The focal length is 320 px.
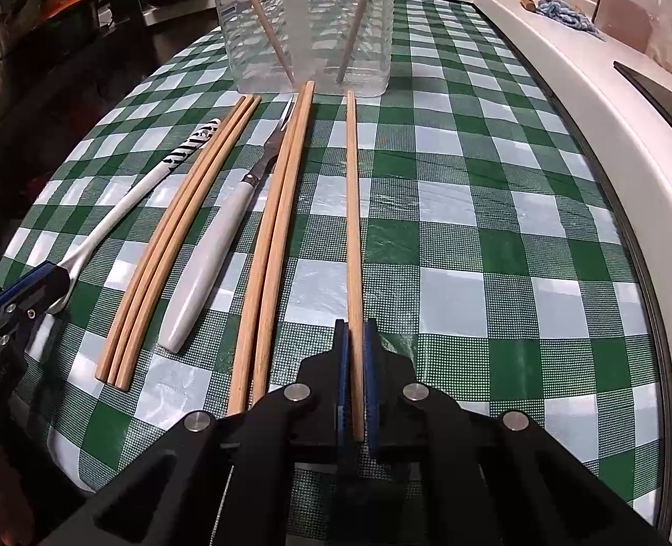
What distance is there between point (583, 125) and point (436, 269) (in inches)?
7.08

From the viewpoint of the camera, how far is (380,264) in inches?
5.81

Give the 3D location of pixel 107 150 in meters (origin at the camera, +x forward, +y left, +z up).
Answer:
(0.228, 0.215, 0.108)

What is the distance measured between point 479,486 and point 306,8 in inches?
10.82

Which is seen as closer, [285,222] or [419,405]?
[419,405]

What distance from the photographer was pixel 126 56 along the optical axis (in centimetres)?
59.4

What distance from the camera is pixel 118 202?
0.615ft

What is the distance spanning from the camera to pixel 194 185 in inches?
7.08

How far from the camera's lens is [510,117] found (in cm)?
21.1

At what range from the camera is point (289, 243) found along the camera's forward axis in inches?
6.22

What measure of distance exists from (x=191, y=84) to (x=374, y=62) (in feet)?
0.664

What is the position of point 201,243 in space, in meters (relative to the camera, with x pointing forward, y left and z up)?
(0.149, 0.067, 0.014)

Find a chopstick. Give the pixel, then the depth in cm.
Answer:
(353, 223), 15.9 cm

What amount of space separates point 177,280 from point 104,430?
86 millimetres

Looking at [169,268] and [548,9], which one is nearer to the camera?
[169,268]

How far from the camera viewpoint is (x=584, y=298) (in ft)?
0.420

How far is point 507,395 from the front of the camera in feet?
0.365

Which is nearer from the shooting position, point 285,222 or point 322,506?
point 322,506
